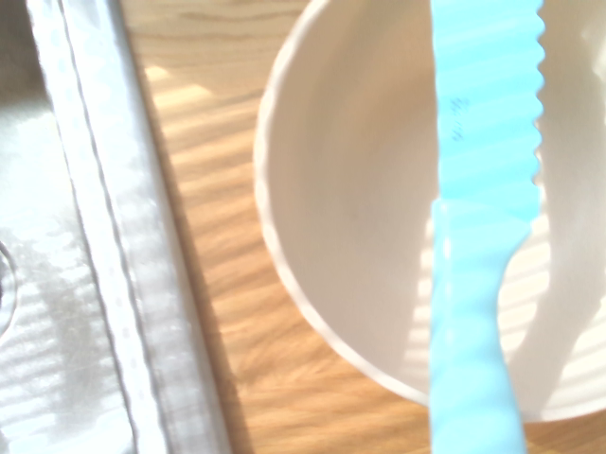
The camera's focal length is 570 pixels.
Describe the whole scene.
A light blue knife with a wavy edge lies across a round, cream-coloured bowl on a wooden surface. A shiny metal sink runs along the left side. Bright light casts striped shadows over everything.
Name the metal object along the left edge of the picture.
A sink.
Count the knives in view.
There is one knife.
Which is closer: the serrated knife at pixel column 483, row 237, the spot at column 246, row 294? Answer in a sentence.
Looking at the serrated knife at pixel column 483, row 237 and the spot at column 246, row 294, the camera sits closer to the serrated knife at pixel column 483, row 237.
